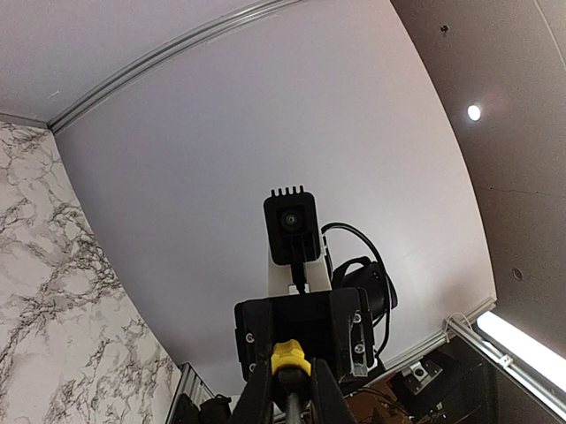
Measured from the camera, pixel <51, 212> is 47.4 cm away.
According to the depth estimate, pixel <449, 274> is 76.0 cm from the camera.
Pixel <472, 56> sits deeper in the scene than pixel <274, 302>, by 130.3 cm.
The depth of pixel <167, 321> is 69.8 cm.
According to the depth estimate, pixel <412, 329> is 77.4 cm from the camera.
